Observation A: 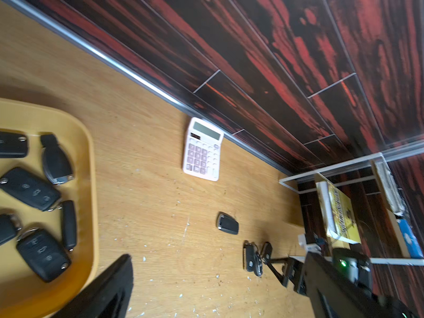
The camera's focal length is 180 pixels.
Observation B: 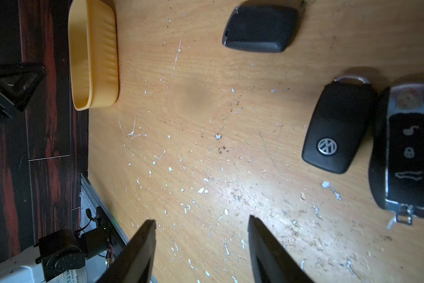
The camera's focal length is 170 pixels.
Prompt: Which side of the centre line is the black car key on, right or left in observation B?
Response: right

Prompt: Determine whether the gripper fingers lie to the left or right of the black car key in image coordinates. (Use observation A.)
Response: right

